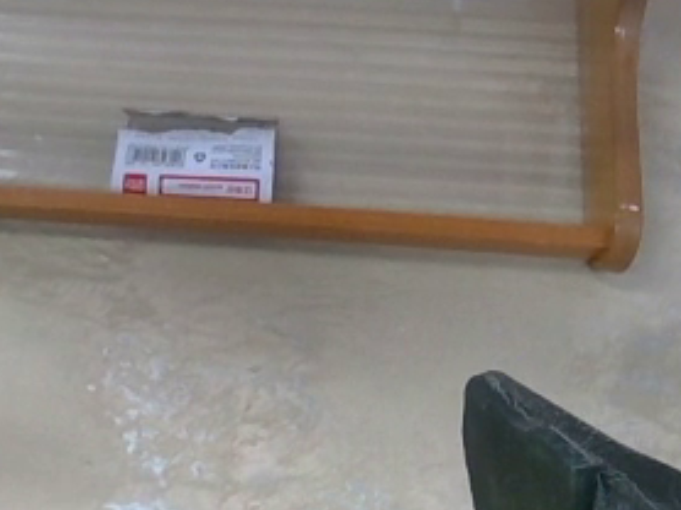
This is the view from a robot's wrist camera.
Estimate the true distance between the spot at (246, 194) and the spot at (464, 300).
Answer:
Approximately 10.3 centimeters.
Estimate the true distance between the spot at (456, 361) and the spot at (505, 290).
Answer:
Approximately 3.9 centimeters.
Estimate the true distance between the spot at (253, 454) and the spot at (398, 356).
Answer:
Approximately 7.3 centimeters.
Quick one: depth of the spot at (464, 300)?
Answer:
Approximately 41.8 centimeters.
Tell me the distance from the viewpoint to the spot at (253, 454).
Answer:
Approximately 38.6 centimeters.
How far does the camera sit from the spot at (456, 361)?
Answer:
Approximately 40.7 centimeters.
